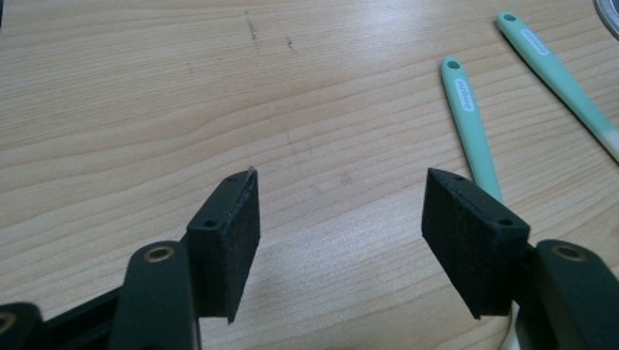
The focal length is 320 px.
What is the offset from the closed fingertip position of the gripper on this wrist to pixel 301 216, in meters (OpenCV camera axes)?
(-0.014, 0.012, 0.037)

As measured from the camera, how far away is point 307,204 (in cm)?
15.3

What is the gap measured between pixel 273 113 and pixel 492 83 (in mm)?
137

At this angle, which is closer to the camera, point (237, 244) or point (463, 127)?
point (237, 244)

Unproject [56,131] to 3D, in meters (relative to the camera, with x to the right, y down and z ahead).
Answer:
(-0.135, -0.023, 0.167)

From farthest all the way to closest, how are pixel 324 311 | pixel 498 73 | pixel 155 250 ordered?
1. pixel 498 73
2. pixel 324 311
3. pixel 155 250

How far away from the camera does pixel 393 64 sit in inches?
7.83

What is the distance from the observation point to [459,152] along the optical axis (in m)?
0.170

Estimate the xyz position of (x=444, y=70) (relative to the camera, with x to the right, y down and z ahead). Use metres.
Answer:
(0.081, -0.063, 0.191)

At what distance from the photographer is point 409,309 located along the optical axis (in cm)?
13.3

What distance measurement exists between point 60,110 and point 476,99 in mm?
238

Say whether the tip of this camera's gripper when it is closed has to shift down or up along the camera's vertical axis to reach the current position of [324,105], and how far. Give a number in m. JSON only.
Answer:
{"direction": "up", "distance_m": 0.047}

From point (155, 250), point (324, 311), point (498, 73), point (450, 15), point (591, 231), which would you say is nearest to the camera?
point (155, 250)

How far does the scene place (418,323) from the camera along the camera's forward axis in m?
0.131

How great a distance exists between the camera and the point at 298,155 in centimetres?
16.6

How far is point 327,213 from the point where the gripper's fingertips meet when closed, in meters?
0.040

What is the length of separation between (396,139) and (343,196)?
0.046 m

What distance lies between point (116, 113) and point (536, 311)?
0.199 m

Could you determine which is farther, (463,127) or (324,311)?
(463,127)

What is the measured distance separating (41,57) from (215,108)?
0.116 m

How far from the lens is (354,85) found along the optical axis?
19.0 centimetres

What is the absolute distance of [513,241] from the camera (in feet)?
0.224

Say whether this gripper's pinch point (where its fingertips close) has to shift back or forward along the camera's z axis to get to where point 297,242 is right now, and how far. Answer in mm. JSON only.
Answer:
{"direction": "forward", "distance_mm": 31}

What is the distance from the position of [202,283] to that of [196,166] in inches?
3.94

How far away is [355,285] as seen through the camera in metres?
0.137

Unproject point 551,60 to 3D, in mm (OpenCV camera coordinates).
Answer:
(150, -71, 195)

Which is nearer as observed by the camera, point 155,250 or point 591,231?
point 155,250
